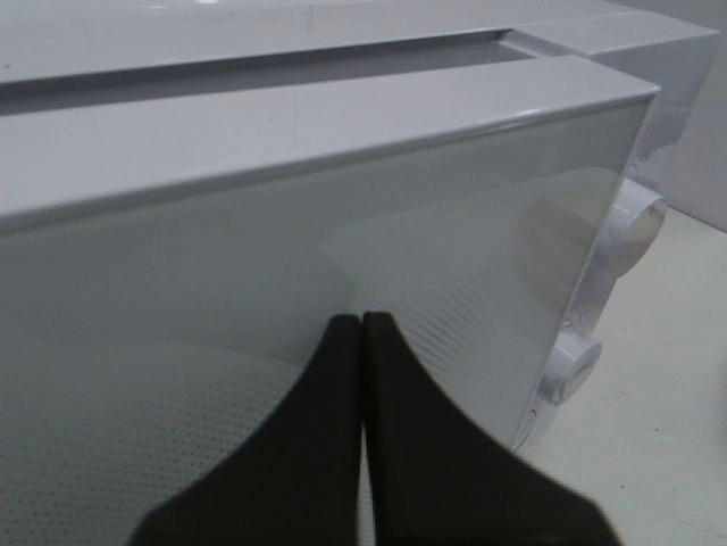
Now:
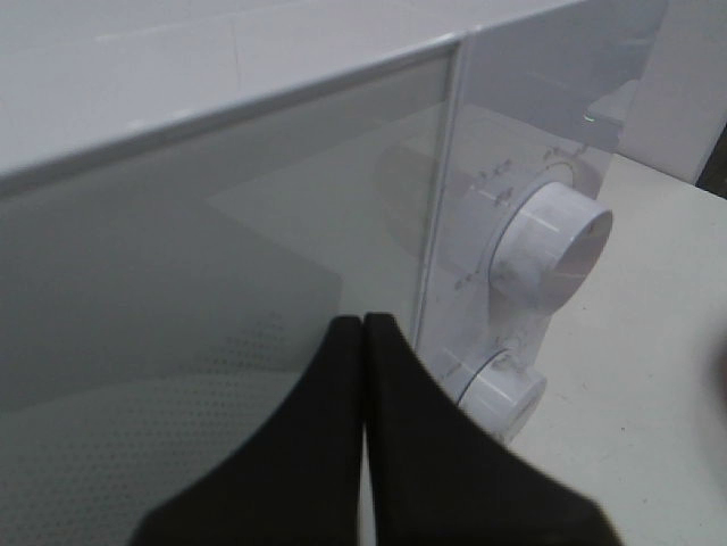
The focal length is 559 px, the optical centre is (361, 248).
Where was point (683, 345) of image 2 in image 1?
[714, 367]
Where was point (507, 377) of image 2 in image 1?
[571, 338]
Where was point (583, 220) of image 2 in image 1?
[646, 203]
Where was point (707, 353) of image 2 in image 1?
out of view
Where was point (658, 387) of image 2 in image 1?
[690, 399]
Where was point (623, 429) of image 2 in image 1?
[656, 430]
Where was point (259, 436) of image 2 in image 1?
on the gripper
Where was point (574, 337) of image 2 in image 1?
[614, 351]
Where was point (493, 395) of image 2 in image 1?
[559, 350]
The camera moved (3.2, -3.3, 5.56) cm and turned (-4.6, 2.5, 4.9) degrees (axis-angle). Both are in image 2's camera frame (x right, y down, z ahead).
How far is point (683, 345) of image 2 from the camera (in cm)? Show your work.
Same point in image 1: (714, 367)
Lens distortion: small
With the camera's turn undone = (714, 367) rotated by (4.6, -2.5, -4.9) degrees = (684, 290)
Shift in y = 290 − 345 = -55 px
Pixels from centre = 290 − 248 = 42 px
Depth = (focal length × move down − pixels from centre × move ahead) / shift = (559 × (-3.3) − 42 × 5.56) / (-55) = (-1844.7 − 233.52) / (-55) = -2078.22 / (-55) = 37.8 cm
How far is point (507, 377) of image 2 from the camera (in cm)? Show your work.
Same point in image 1: (571, 338)
Lens distortion: small
With the camera's turn undone = (571, 338) rotated by (4.6, -2.5, -4.9) degrees = (547, 275)
Shift in y = 275 − 377 = -102 px
Pixels from centre = 275 − 248 = 27 px
Depth = (focal length × move down − pixels from centre × move ahead) / shift = (559 × (-3.3) − 27 × 5.56) / (-102) = (-1844.7 − 150.12) / (-102) = -1994.82 / (-102) = 19.6 cm
